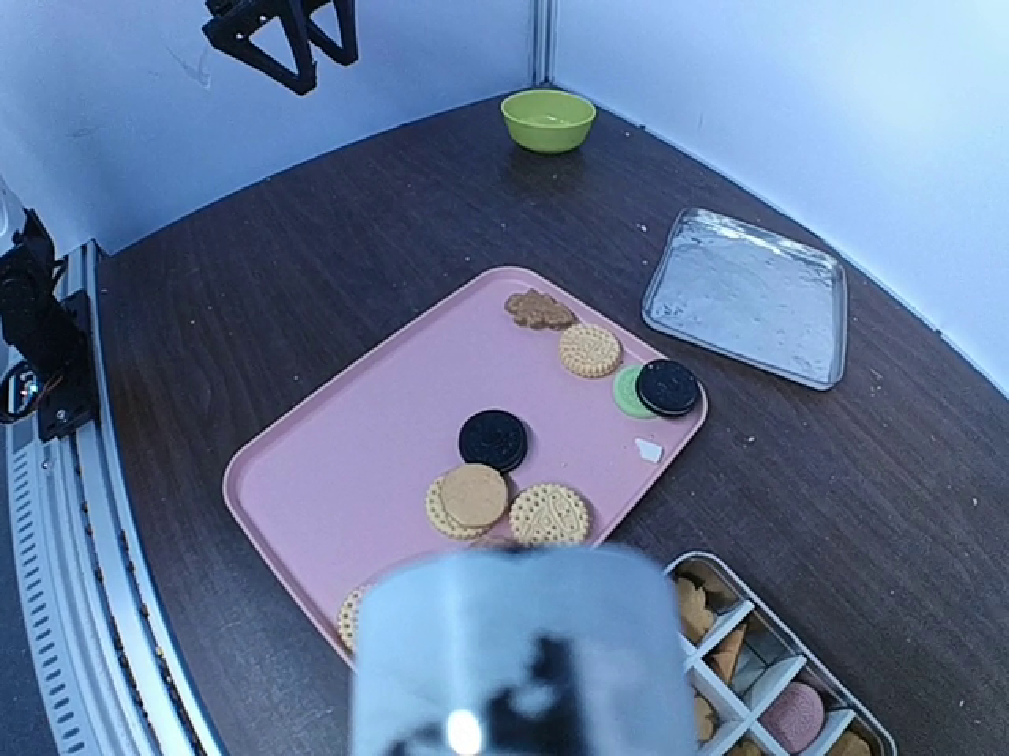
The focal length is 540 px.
Input: If the black cookie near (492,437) stays put, which way does the tray near (323,492) go to reach it, right or left?
Output: right
Input: Quick check: is the black cookie less than 9 centimetres wide? Yes or no?
Output: yes
